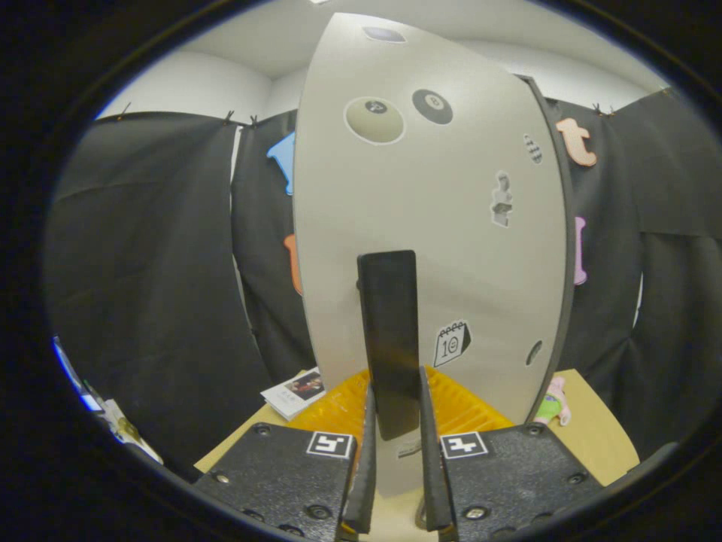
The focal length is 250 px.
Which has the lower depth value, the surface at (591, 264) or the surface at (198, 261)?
the surface at (591, 264)
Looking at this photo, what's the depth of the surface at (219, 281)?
99.7 cm
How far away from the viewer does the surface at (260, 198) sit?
97.5 cm
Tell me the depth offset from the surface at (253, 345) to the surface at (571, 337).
-35.0 cm
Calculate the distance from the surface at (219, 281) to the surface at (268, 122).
88.0 cm
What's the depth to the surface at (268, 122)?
91.3 cm
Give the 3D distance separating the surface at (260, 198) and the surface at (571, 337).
154.0 cm
